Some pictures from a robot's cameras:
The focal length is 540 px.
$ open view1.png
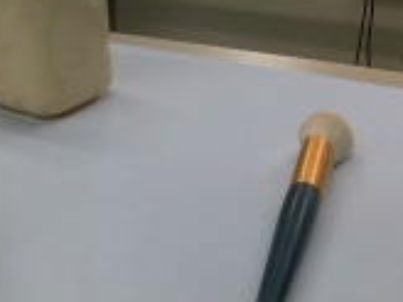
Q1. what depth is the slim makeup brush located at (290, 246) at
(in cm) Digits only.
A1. 23.0

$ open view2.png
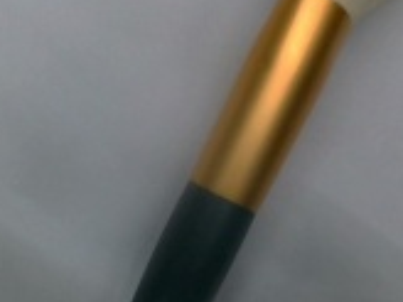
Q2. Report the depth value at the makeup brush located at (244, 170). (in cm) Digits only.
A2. 11.5

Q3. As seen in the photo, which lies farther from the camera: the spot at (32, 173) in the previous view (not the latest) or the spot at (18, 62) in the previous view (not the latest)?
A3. spot at (18, 62) in the previous view (not the latest)

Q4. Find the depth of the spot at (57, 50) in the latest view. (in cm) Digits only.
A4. 12.6

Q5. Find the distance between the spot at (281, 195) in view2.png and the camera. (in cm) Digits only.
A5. 13.2

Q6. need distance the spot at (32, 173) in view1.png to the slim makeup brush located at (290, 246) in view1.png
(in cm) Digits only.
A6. 16.4

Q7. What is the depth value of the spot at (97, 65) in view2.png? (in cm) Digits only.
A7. 12.7

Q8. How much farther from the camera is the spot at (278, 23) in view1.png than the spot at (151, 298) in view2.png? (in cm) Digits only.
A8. 146.5

